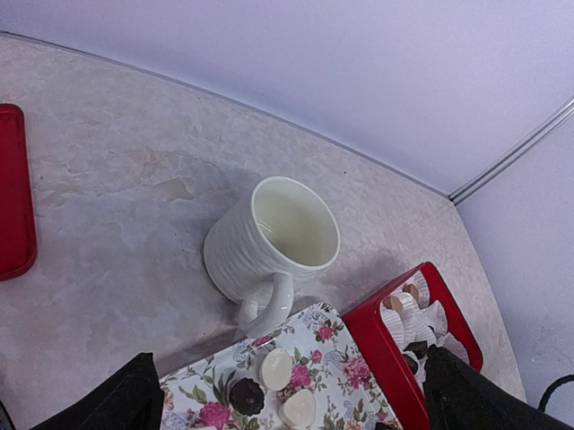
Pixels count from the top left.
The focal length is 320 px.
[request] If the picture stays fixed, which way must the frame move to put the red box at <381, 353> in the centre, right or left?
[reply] right
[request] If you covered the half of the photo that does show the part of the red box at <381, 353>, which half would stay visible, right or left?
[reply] left
